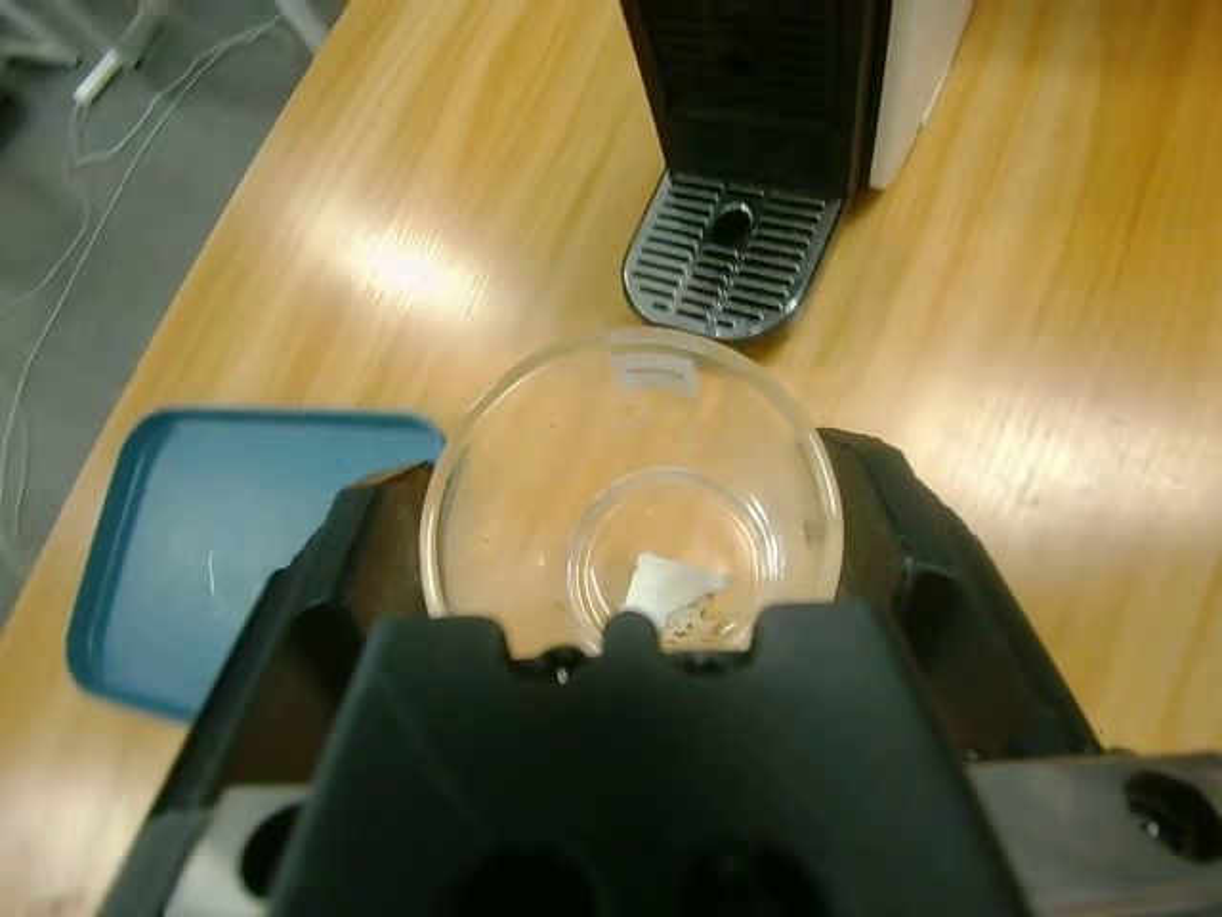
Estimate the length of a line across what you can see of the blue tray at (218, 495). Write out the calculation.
Actual span: about 20.4 cm
Edge pixels: (71, 671), (314, 413)
Apparent span = sqrt((314 - 71)^2 + (671 - 413)^2) = 354 px
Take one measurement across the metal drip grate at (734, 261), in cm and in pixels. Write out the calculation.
Actual span: about 8.0 cm
Edge pixels: (635, 242), (811, 276)
Apparent span = sqrt((811 - 635)^2 + (276 - 242)^2) = 179 px
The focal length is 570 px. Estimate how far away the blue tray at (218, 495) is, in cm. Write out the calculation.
Depth = focal length * actual span / apparent span = 570 * 20.4 / 354 = 32.8 cm
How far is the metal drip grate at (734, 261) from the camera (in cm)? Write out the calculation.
Depth = focal length * actual span / apparent span = 570 * 8.0 / 179 = 25.5 cm
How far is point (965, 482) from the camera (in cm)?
22.2
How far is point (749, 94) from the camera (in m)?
0.209
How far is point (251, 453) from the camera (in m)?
0.327
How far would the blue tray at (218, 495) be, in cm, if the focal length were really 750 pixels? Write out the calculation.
Depth = focal length * actual span / apparent span = 750 * 20.4 / 354 = 43.2 cm
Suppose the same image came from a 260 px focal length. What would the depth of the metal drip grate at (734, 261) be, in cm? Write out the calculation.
Depth = focal length * actual span / apparent span = 260 * 8.0 / 179 = 11.6 cm
